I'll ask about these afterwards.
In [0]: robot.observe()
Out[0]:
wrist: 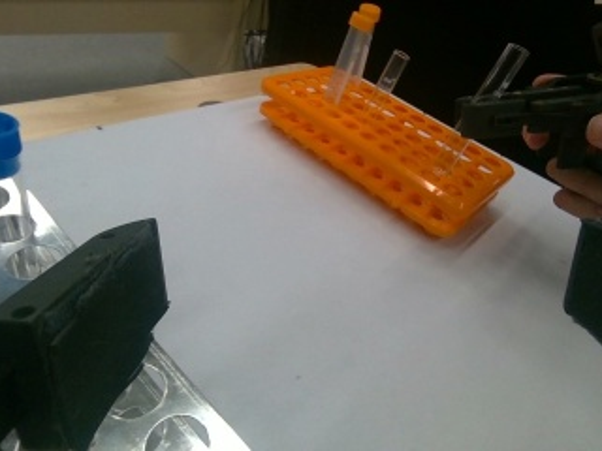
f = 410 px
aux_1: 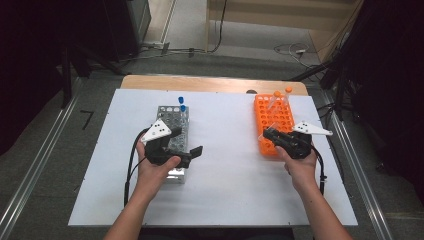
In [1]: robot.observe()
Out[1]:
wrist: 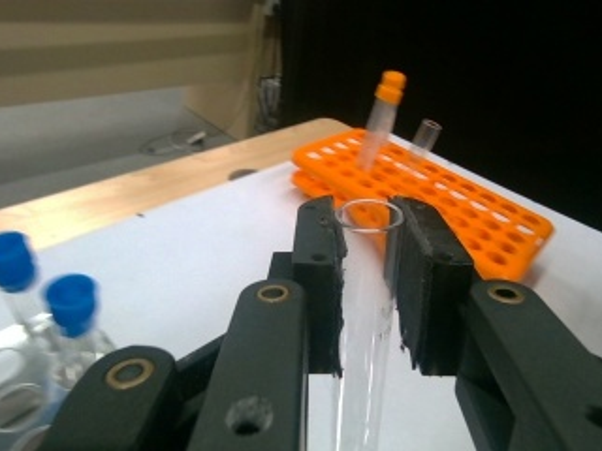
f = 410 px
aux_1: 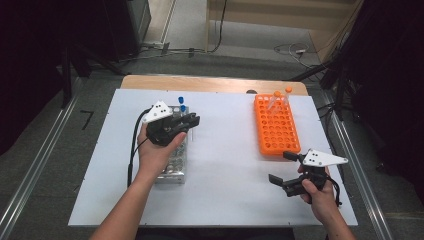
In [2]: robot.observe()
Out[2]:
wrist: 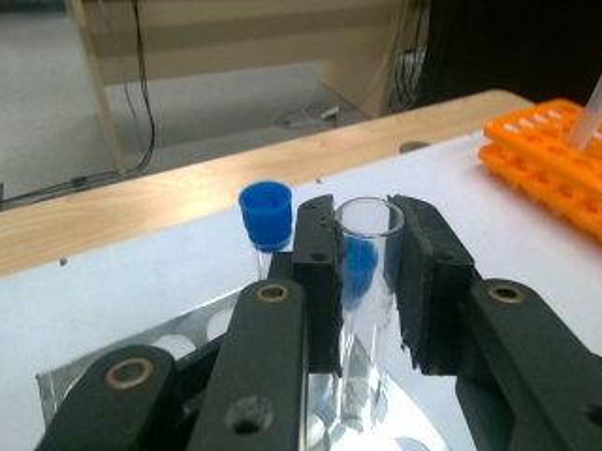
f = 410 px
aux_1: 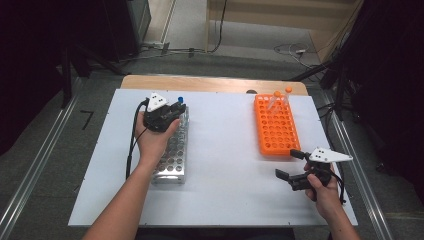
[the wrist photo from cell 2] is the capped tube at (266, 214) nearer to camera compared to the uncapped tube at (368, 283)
No.

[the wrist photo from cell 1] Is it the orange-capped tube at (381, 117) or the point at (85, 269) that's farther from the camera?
orange-capped tube at (381, 117)

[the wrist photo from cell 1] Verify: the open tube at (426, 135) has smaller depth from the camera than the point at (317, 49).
Yes.

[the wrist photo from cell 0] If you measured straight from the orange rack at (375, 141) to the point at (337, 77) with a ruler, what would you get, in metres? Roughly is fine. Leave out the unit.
0.08

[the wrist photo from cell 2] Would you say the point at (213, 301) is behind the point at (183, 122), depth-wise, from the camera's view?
No.

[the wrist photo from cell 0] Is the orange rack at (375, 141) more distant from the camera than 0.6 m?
No.

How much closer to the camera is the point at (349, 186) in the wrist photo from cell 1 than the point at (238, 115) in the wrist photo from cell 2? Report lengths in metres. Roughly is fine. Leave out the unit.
1.51

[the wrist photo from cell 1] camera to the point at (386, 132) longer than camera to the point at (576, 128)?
No.

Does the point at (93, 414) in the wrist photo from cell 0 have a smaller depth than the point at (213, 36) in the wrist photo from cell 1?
Yes.

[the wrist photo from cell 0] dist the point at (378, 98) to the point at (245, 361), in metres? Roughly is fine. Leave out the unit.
0.33

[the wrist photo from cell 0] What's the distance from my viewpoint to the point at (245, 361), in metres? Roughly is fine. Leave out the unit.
0.23

